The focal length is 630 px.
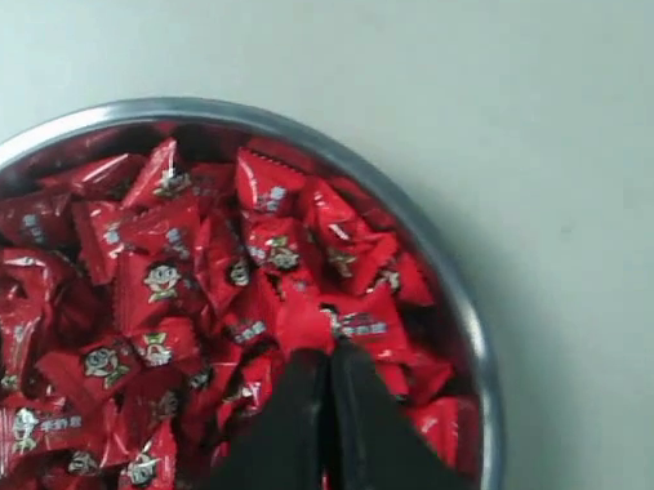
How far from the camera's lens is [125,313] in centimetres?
22.5

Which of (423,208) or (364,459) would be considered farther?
(423,208)

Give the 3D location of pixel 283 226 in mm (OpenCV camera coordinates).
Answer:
(-15, -7, 221)

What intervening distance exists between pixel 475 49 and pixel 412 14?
0.029 metres

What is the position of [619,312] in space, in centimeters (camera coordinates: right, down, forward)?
(11.1, 2.6, 24.4)

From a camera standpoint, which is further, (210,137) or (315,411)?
(210,137)

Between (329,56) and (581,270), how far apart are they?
129mm

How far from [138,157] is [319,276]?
7.8 centimetres

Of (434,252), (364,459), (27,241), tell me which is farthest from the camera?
(27,241)

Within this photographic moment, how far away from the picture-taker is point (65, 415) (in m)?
0.232

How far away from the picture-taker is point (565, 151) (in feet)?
0.805

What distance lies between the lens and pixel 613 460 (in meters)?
0.243

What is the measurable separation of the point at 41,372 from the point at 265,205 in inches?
3.67

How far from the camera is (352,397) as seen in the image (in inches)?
3.75

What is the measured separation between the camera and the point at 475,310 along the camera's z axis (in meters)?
0.212

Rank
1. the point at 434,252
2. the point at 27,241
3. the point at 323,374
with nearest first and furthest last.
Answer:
the point at 323,374 → the point at 434,252 → the point at 27,241

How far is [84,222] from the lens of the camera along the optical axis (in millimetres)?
233

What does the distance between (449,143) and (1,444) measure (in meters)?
0.199

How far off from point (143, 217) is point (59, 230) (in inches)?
1.36

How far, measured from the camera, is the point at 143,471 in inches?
8.88

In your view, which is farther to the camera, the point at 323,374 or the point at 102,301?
the point at 102,301

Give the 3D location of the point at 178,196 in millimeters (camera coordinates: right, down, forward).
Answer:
(-54, -18, 230)

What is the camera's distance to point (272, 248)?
22.2cm
